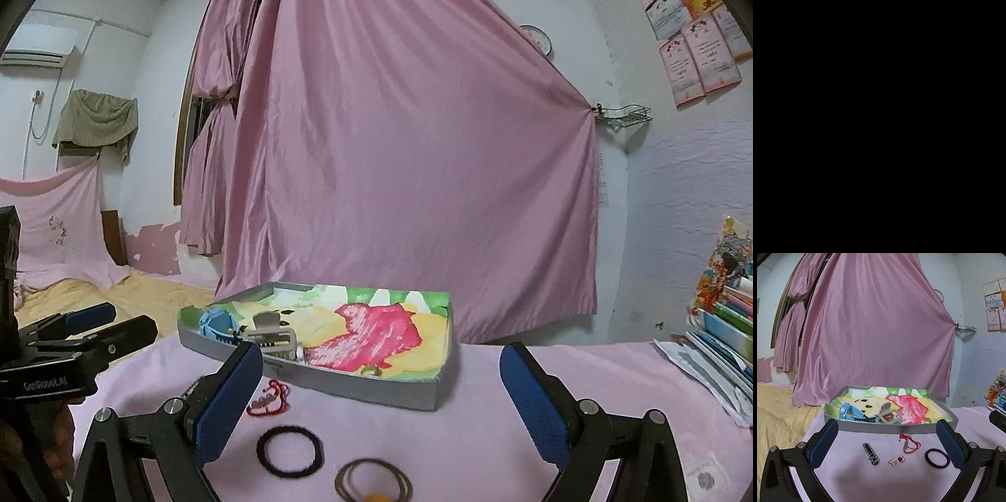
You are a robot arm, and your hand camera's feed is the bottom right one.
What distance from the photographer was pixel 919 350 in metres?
1.12

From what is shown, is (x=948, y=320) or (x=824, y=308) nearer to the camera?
(x=824, y=308)

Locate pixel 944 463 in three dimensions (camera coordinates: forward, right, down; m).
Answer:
(0.158, 0.120, 0.163)

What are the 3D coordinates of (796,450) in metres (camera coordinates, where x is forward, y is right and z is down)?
(0.052, -0.058, 0.047)

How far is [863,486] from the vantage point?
11.3 cm

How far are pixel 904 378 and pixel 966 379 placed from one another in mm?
816

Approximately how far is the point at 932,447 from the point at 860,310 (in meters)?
1.15

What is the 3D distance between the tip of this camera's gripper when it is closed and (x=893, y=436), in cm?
14.3

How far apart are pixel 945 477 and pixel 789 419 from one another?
0.88m

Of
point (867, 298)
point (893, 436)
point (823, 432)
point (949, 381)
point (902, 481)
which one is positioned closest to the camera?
point (823, 432)

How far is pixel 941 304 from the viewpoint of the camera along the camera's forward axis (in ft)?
3.28

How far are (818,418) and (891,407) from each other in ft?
0.77

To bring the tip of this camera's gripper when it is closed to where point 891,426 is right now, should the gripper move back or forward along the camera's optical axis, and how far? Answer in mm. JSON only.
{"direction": "forward", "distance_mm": 108}

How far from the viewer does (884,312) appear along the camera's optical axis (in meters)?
1.02

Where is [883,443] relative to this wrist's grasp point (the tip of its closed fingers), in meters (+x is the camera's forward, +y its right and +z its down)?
(0.088, -0.003, 0.090)

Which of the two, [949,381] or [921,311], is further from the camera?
[949,381]

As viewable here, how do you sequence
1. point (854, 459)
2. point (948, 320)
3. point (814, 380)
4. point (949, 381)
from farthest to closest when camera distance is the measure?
point (949, 381) → point (948, 320) → point (814, 380) → point (854, 459)

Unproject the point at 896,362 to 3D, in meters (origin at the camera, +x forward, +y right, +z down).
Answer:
(1.110, 0.147, -0.144)

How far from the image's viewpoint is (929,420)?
0.31m

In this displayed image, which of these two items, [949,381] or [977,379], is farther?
[949,381]

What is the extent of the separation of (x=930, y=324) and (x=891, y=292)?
20.85 inches

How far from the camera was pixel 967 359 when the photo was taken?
46.37 inches

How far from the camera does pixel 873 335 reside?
1039 mm

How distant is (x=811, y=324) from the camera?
870 millimetres

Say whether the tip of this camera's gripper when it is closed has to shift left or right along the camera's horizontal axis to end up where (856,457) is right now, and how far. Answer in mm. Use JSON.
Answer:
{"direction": "left", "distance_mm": 52}

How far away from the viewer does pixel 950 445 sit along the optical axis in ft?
0.22

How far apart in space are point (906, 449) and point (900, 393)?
0.946 ft
